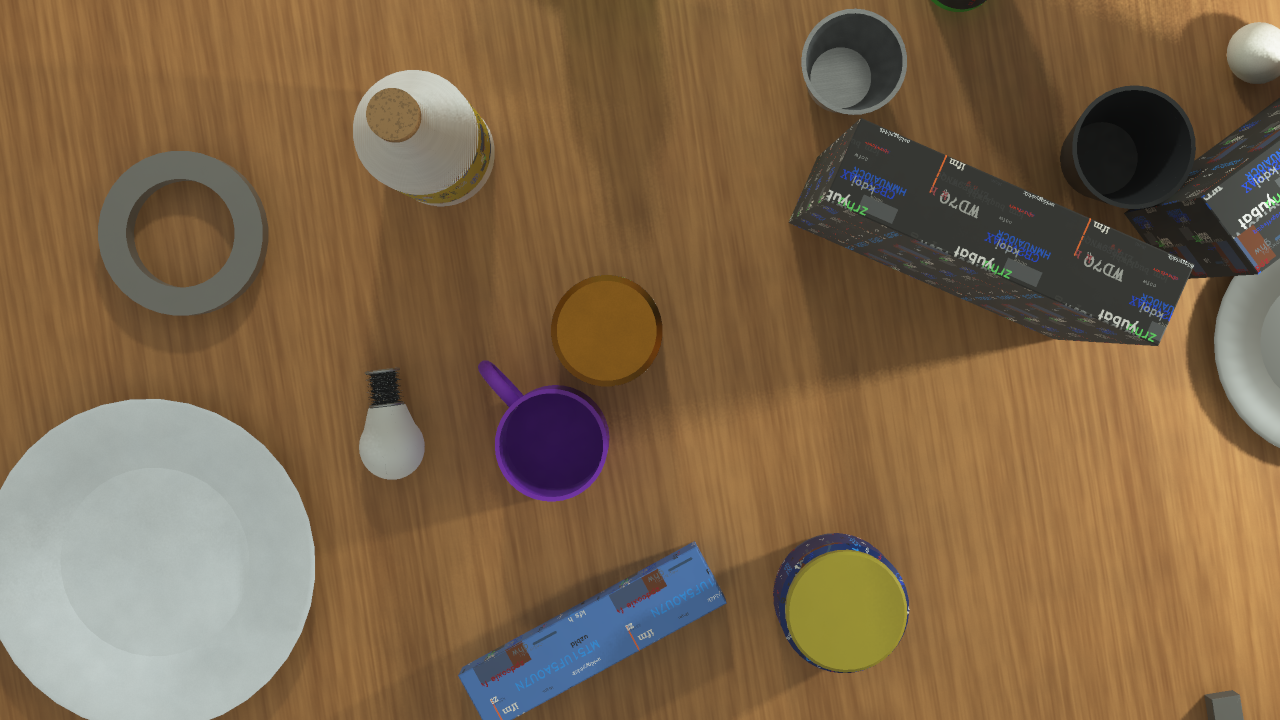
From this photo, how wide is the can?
Around 0.07 m
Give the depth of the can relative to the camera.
Around 1.44 m
